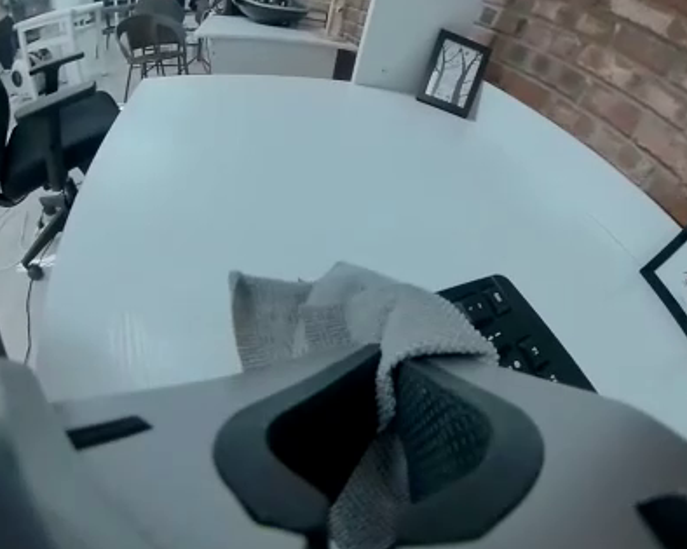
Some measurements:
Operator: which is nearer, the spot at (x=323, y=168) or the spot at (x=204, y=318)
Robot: spot at (x=204, y=318)
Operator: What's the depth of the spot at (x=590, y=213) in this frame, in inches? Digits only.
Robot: 11.5
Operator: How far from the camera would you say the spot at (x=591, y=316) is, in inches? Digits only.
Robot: 7.0
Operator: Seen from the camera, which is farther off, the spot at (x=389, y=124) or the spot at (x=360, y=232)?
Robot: spot at (x=389, y=124)
